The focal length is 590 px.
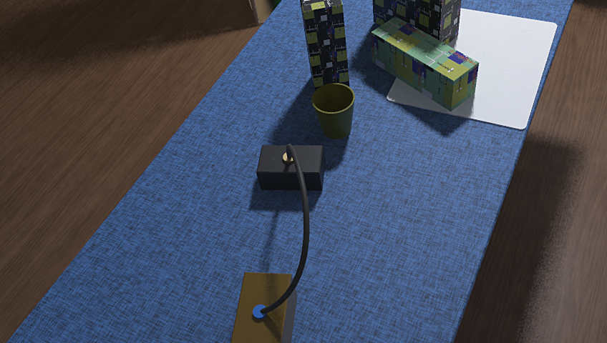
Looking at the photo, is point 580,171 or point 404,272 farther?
point 580,171

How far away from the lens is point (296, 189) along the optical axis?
1019 mm

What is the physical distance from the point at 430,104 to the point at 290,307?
1.606 feet

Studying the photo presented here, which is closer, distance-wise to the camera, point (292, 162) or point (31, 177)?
point (292, 162)

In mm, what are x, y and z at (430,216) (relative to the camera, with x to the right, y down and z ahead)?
(205, 73, 955)

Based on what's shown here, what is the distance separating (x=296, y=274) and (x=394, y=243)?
0.23 m

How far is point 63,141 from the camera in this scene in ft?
6.74

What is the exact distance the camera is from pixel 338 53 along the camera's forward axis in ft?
3.54

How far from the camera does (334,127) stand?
1.05 m

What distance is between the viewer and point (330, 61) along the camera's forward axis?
1091 mm

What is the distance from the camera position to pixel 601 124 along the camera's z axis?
180.7 cm

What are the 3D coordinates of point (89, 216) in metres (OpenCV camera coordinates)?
(-0.662, 0.139, 1.829)

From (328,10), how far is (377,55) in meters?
0.20

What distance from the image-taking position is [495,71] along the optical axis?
1145mm

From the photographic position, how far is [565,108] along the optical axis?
1865mm

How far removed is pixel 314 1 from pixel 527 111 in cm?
43.1
